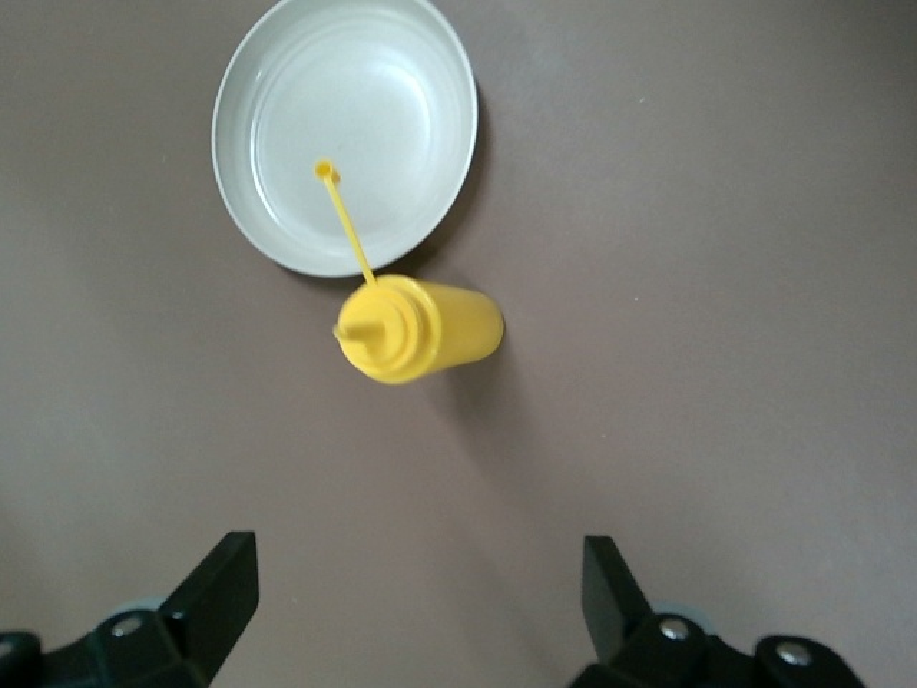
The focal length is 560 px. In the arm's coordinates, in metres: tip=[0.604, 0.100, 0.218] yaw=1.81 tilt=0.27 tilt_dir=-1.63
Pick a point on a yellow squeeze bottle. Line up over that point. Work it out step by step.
Yellow squeeze bottle: pixel (406, 328)
Going straight down, the gripper lands at: (526, 422)
Gap right in the image ≈ -0.028 m
Gap up in the image ≈ 0.064 m
Image right, in the arm's axes = (cos(yaw), sin(yaw)) = (cos(1.81), sin(1.81)) = (-0.237, 0.972)
Image up, in the arm's axes = (-sin(yaw), cos(yaw)) = (-0.972, -0.237)
Move = gap right * image right + gap up * image up = -0.028 * (-0.237, 0.972) + 0.064 * (-0.972, -0.237) = (-0.056, -0.042) m
Target = tip + move = (0.604, 0.100) + (-0.056, -0.042) = (0.548, 0.058) m
Length of the move = sqrt((-0.056)^2 + (-0.042)^2) = 0.070 m
Lined up before moving (within 0.02 m)? 0.070 >= 0.02, so no
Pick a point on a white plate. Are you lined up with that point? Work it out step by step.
White plate: pixel (361, 85)
Going straight down, the gripper lands at: (526, 422)
Gap right in the image ≈ -0.112 m
Gap up in the image ≈ 0.235 m
Image right, in the arm's axes = (cos(yaw), sin(yaw)) = (cos(1.81), sin(1.81)) = (-0.237, 0.972)
Image up, in the arm's axes = (-sin(yaw), cos(yaw)) = (-0.972, -0.237)
Move = gap right * image right + gap up * image up = -0.112 * (-0.237, 0.972) + 0.235 * (-0.972, -0.237) = (-0.202, -0.165) m
Target = tip + move = (0.604, 0.100) + (-0.202, -0.165) = (0.402, -0.065) m
Length of the move = sqrt((-0.202)^2 + (-0.165)^2) = 0.261 m
Lined up (within 0.02 m)? 0.261 >= 0.02, so no
